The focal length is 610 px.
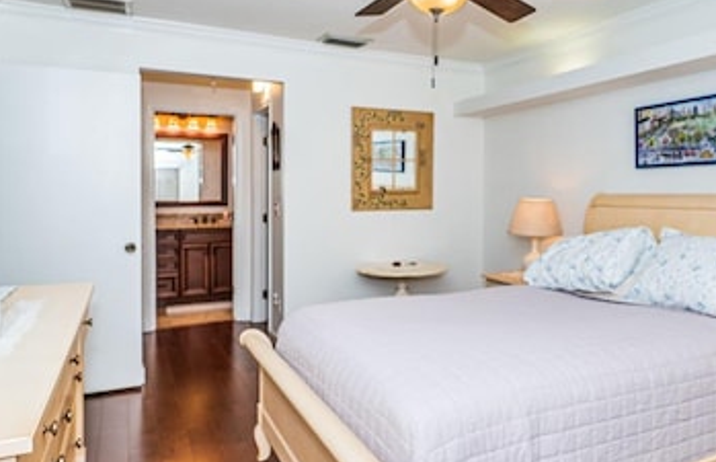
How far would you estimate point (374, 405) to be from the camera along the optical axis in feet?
5.87

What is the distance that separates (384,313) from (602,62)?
2.23 m

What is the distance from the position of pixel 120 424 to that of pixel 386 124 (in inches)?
115

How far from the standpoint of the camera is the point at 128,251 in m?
4.25

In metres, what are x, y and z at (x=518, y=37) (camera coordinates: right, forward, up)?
(1.17, 4.37, 1.39)

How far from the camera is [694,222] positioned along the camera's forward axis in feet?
10.3

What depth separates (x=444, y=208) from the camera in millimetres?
5381

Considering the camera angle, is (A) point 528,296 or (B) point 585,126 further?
(B) point 585,126

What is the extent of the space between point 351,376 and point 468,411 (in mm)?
487

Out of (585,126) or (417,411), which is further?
(585,126)

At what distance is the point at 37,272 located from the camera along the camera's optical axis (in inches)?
161

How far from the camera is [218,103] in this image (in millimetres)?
6661

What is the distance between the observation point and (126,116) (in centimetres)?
420

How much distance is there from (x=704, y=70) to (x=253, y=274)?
474 cm

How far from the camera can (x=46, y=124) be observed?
409 centimetres

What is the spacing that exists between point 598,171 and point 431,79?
1756 millimetres

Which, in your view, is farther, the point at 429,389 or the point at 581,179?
the point at 581,179

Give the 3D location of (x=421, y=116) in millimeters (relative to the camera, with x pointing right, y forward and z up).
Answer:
(569, 5227, 967)

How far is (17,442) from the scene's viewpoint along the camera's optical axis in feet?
3.88

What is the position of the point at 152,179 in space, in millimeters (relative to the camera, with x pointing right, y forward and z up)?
(-1965, 6482, 487)

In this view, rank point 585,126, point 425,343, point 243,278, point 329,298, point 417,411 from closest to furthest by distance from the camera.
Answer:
1. point 417,411
2. point 425,343
3. point 585,126
4. point 329,298
5. point 243,278

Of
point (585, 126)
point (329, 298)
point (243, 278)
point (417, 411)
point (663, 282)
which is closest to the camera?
point (417, 411)

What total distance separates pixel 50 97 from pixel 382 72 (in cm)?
234
